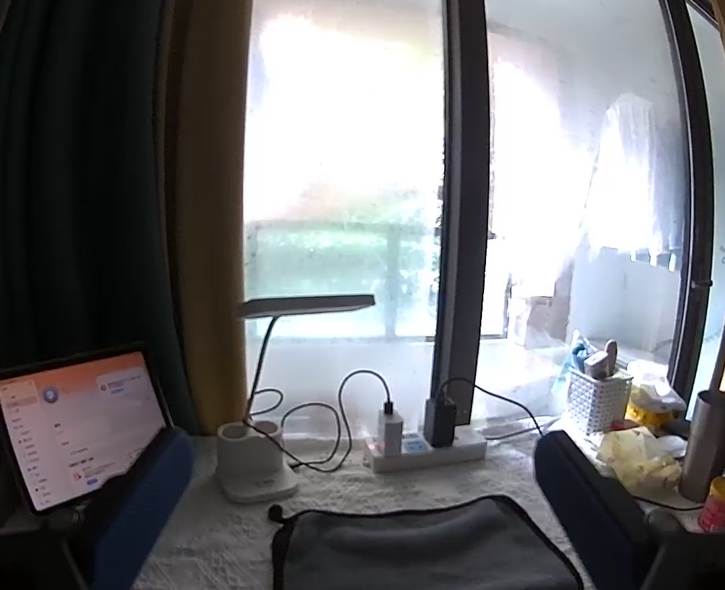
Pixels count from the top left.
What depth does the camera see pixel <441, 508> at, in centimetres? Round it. 46 cm.
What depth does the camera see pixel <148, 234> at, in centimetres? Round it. 49 cm.
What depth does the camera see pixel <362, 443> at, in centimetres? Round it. 64 cm.
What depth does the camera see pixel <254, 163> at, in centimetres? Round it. 67 cm.
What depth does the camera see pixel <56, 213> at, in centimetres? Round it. 46 cm.
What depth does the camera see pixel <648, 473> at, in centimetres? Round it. 43 cm.
